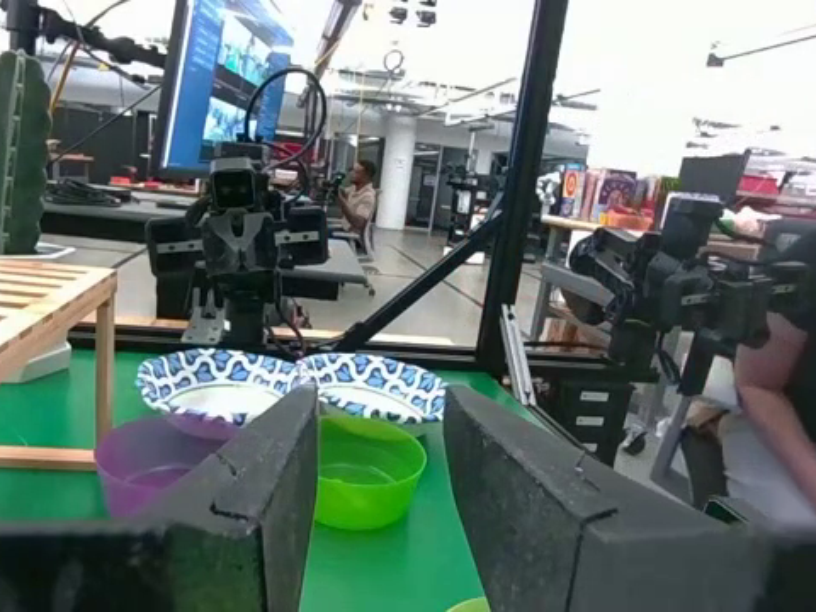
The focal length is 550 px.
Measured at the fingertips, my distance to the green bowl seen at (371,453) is 41.6 cm.
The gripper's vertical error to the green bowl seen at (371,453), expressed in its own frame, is 24.1 cm down.
